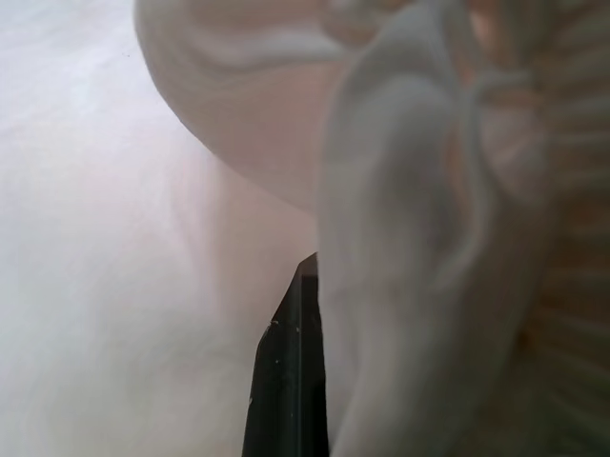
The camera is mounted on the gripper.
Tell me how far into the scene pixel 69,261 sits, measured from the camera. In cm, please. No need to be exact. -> roughly 11 cm
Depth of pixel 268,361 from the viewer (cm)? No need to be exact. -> roughly 7 cm
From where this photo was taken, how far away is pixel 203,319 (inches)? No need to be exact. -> roughly 4 in
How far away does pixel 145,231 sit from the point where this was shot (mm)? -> roughly 114 mm
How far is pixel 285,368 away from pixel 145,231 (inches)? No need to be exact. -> roughly 3 in
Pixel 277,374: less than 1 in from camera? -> no
